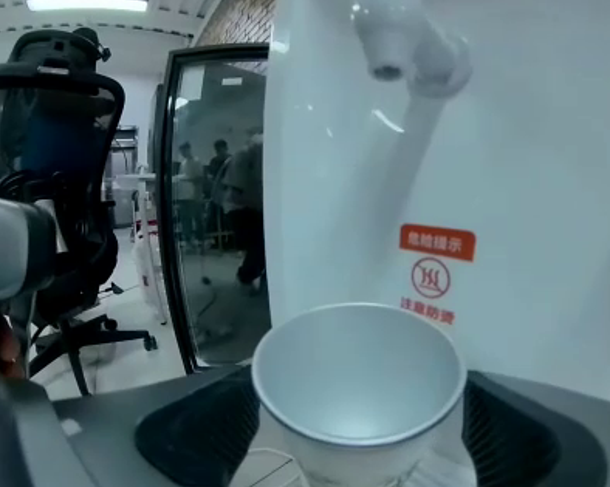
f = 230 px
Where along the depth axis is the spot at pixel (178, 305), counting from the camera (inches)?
26.7 in

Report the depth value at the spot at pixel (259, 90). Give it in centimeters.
58.9 cm

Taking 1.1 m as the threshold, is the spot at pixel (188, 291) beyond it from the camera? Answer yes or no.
no

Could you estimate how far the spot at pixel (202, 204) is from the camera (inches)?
25.5 in

